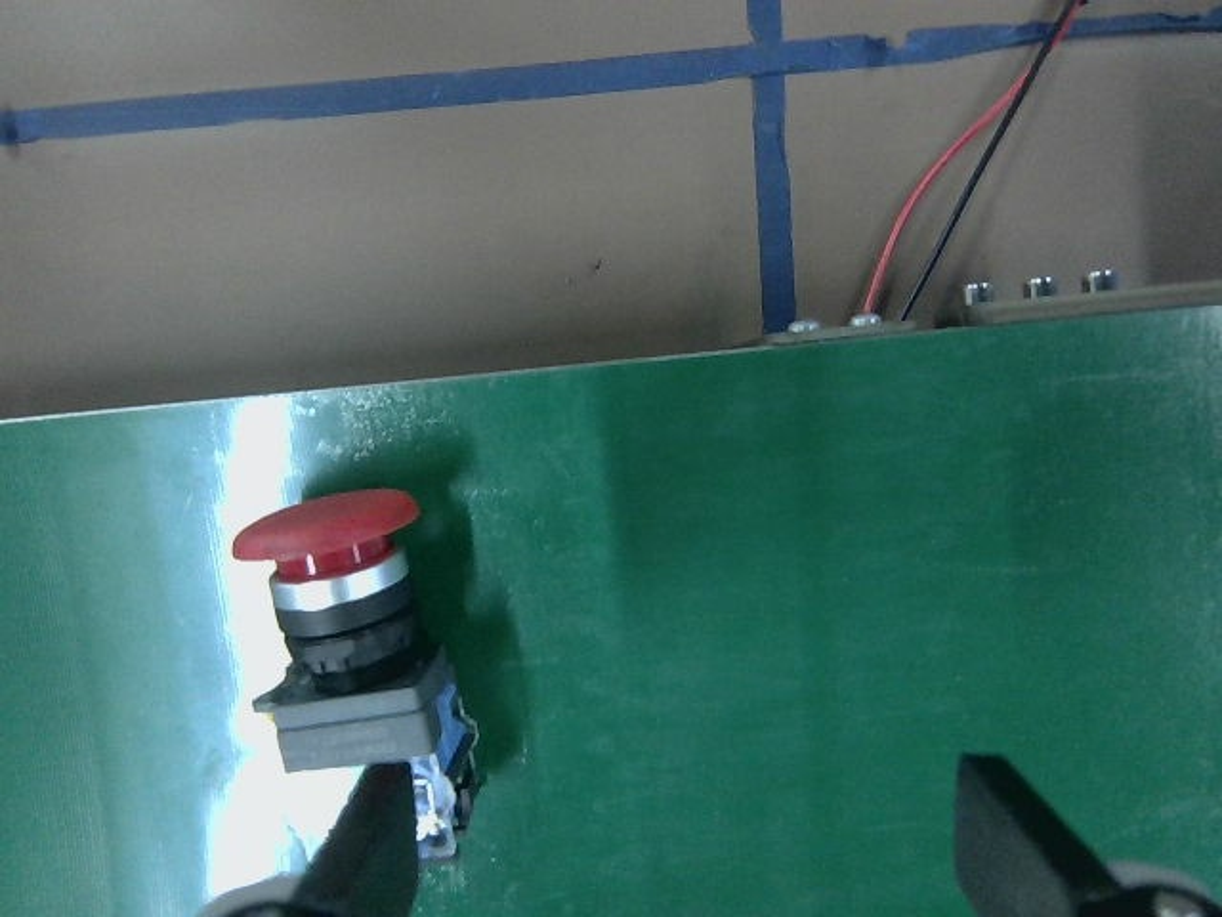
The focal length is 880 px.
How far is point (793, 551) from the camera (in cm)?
20.7
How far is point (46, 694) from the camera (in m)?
0.217
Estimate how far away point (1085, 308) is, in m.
0.200
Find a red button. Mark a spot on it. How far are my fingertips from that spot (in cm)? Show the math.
Where the fingertips would meet: pixel (682, 784), depth ≈ 16.0 cm
Red button: pixel (329, 535), depth ≈ 18.9 cm
Forward = object depth - fingertip depth = 18.9 - 16.0 = 2.9 cm
Right of the fingertips ≈ -7.4 cm
Down from the fingertips ≈ -4.2 cm
Straight-line distance = √(forward² + right² + down²) = √(2.9² + (-7.4)² + (-4.2)²) = 9.0 cm
